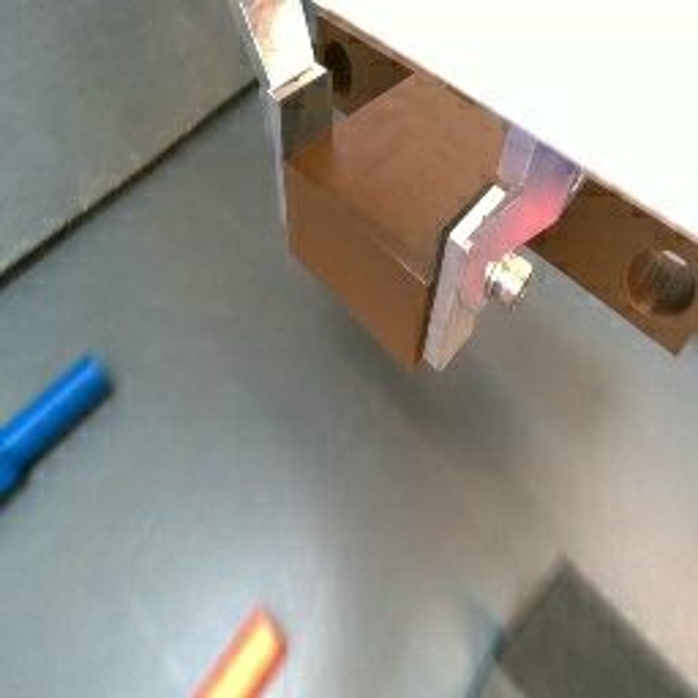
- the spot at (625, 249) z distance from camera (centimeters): 15.3
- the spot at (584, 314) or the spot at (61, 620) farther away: spot at (584, 314)
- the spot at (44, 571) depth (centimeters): 17.6
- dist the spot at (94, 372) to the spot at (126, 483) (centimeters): 4.2
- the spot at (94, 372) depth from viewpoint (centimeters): 19.6
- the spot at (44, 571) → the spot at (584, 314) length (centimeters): 27.5
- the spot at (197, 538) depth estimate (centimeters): 18.2
